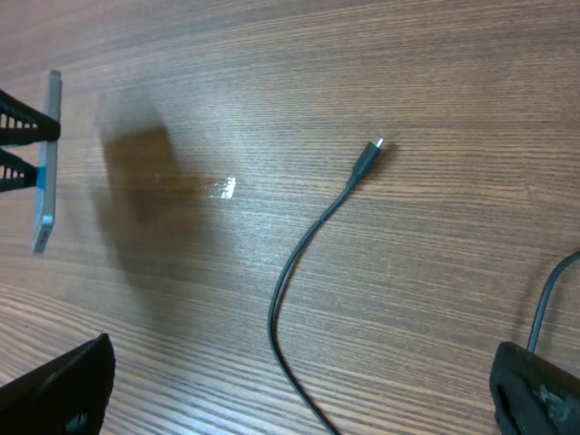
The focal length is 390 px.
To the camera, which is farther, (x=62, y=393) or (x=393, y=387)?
(x=393, y=387)

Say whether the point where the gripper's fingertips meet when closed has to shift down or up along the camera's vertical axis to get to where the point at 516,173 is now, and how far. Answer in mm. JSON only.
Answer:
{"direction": "up", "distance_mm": 62}

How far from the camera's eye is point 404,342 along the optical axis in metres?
0.25

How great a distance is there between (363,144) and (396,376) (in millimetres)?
158

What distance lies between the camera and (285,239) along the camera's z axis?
0.30 m

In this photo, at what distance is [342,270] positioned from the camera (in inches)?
10.74

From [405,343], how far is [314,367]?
65 mm

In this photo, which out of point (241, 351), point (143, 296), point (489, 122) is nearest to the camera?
point (489, 122)

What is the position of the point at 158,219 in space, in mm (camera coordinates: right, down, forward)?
(-117, 2, 356)

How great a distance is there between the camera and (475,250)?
0.779 ft

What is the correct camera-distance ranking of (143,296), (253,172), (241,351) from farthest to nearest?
(143,296), (253,172), (241,351)

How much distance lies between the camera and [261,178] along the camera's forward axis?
0.32m

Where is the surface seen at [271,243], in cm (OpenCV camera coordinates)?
(-1.4, 2.0, 30.1)

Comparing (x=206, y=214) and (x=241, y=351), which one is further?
(x=206, y=214)

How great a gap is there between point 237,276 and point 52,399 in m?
0.24

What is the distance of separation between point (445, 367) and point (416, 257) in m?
0.07

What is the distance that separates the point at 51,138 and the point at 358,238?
0.24 meters

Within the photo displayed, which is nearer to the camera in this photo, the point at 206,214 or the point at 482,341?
the point at 482,341

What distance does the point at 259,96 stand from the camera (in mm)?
330

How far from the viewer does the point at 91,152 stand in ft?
1.35

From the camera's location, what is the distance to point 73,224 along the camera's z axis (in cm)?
40.7

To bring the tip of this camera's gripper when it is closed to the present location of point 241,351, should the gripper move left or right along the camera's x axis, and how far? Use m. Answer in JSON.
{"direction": "left", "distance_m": 0.040}

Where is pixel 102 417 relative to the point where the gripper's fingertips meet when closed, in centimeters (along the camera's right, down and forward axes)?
(-4.7, 1.2, -0.3)

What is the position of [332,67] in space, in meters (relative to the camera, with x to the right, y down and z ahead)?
(0.034, -0.117, 0.303)

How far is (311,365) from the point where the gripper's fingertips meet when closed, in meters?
0.19

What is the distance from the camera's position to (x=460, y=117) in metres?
0.25

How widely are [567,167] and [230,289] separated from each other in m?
0.24
